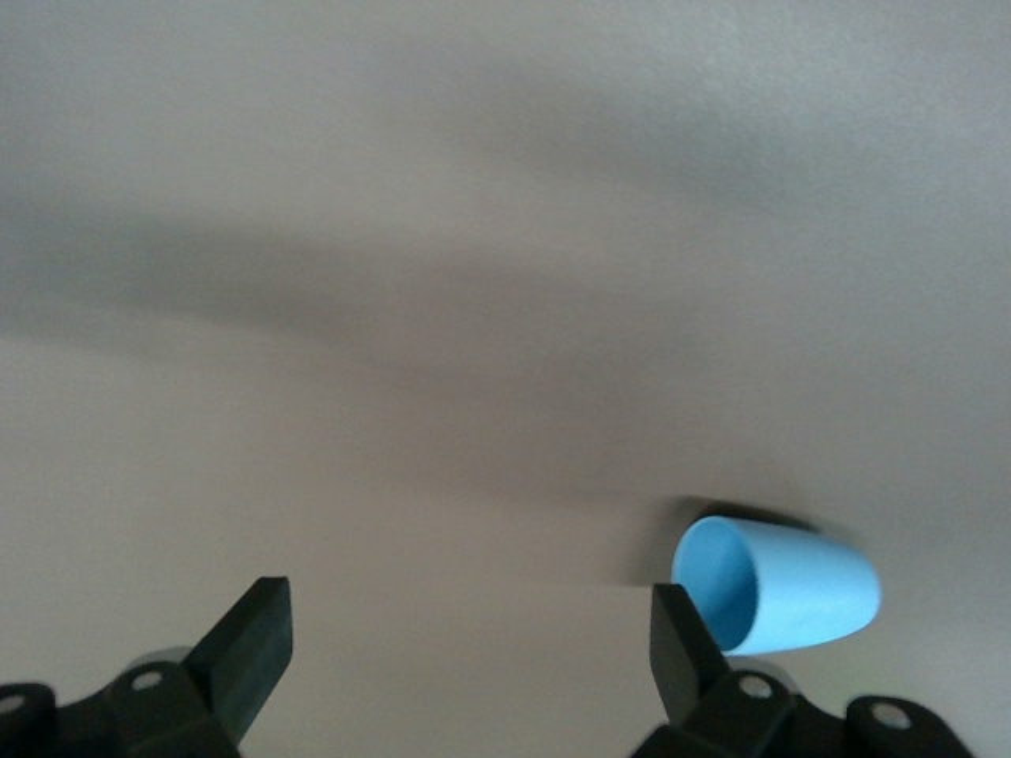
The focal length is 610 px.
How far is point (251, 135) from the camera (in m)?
0.237
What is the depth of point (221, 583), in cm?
35.2
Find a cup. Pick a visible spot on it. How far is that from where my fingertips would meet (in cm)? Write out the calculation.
Where the fingertips would meet: at (472, 617), depth ≈ 16.4 cm
Cup: at (770, 588), depth ≈ 32.9 cm
Forward = object depth - fingertip depth = 32.9 - 16.4 = 16.5 cm
Right of the fingertips ≈ 15.1 cm
Down from the fingertips ≈ 4.7 cm
Total distance = sqrt(forward^2 + right^2 + down^2) = sqrt(16.5^2 + 15.1^2 + 4.7^2) = 22.9 cm
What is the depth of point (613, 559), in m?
0.391
